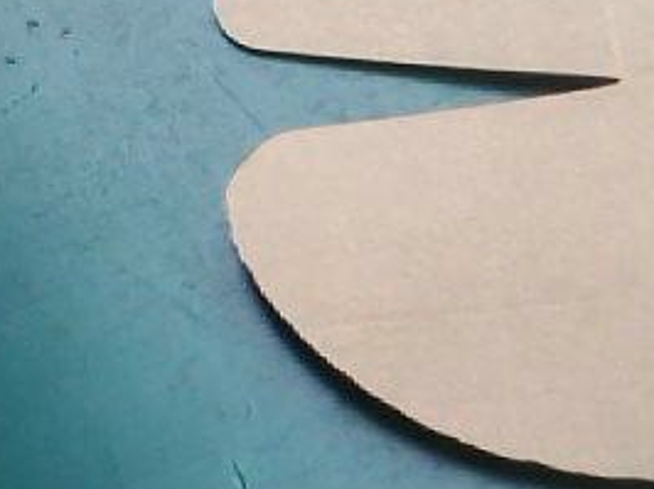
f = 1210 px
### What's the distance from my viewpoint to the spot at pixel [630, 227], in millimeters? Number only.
279

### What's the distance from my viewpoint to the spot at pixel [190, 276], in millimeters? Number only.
286

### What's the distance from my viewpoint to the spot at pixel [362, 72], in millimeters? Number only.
313

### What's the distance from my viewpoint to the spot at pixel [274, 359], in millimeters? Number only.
271

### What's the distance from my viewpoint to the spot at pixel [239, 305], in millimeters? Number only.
280

